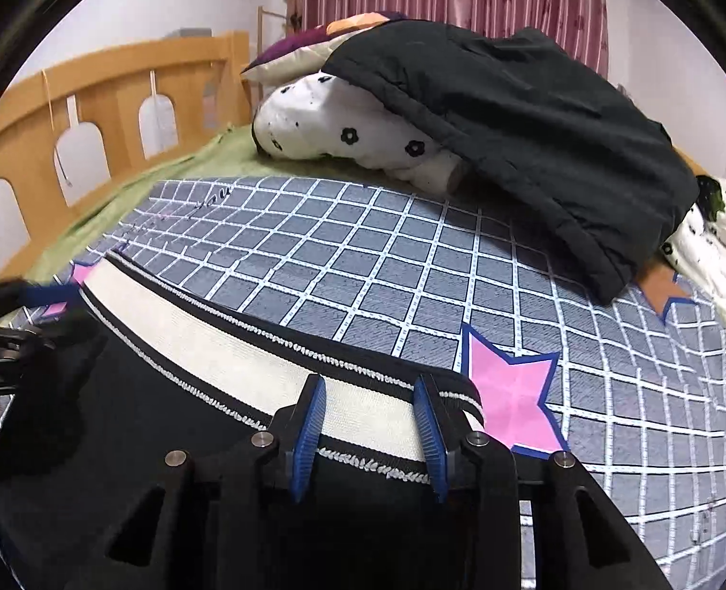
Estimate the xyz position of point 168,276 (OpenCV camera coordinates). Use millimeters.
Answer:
(-203, -22, 260)

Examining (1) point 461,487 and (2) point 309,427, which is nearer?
(1) point 461,487

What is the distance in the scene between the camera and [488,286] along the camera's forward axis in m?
0.246

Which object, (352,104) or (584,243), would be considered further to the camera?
(352,104)

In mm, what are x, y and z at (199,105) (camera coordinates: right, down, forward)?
(-496, -582, 658)

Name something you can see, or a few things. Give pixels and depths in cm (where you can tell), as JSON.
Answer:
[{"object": "black garment", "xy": [531, 122], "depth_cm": 22.9}, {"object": "wooden bed rail", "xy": [109, 94]}, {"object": "white flowered quilt", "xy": [355, 131], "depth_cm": 37.1}, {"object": "pink star", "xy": [513, 394], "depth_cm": 16.8}]

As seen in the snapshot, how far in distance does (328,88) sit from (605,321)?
463 millimetres

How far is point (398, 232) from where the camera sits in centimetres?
30.6

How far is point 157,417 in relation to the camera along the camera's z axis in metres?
0.117

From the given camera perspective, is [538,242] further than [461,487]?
Yes

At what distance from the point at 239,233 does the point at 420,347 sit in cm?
23.9

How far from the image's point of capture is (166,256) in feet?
0.940

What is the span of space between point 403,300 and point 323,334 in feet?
0.229

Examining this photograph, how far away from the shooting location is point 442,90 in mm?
253

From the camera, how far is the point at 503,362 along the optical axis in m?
0.186

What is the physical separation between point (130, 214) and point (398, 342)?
50.4cm

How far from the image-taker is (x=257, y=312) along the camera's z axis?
224mm

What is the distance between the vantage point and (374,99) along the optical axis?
348 mm
